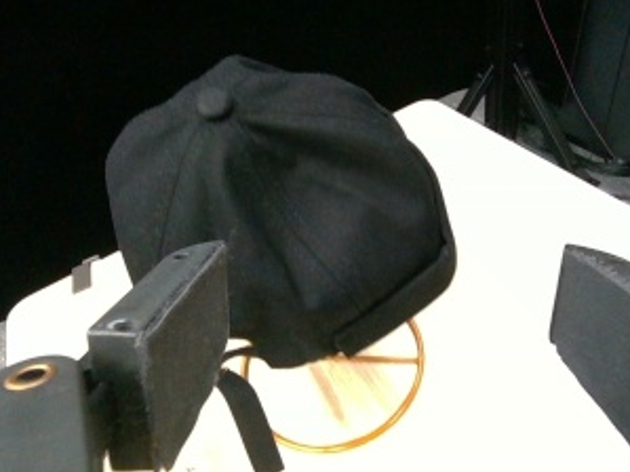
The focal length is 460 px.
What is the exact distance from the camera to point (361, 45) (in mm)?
1249

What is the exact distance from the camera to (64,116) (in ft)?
3.41

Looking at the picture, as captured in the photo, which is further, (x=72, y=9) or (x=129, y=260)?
(x=72, y=9)

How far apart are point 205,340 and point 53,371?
0.03 metres

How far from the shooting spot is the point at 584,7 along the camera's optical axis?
45.84 inches

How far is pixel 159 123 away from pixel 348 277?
0.11 meters

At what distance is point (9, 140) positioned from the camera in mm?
1022

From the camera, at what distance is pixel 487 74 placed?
1.40 metres

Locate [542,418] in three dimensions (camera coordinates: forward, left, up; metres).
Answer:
(0.318, -0.164, -0.131)

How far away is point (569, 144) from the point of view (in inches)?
54.41

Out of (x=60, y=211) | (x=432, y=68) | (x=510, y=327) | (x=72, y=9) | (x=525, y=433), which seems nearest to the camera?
(x=525, y=433)

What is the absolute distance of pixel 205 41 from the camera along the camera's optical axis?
42.23 inches

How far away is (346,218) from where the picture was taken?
0.703 feet

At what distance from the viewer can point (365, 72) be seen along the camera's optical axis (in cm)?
130.3

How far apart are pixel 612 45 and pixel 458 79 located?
439 millimetres

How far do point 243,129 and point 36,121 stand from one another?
39.97 inches

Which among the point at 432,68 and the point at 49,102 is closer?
the point at 49,102

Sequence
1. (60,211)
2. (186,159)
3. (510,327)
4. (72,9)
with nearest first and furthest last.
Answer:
1. (186,159)
2. (510,327)
3. (72,9)
4. (60,211)

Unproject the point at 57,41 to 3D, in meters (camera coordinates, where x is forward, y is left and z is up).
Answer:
(0.954, 0.518, 0.394)

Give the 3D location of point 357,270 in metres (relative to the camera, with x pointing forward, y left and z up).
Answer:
(0.213, -0.020, -0.016)

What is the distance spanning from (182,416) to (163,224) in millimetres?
143

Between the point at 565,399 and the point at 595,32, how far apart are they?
1.23m

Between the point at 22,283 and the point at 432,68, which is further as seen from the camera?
the point at 432,68
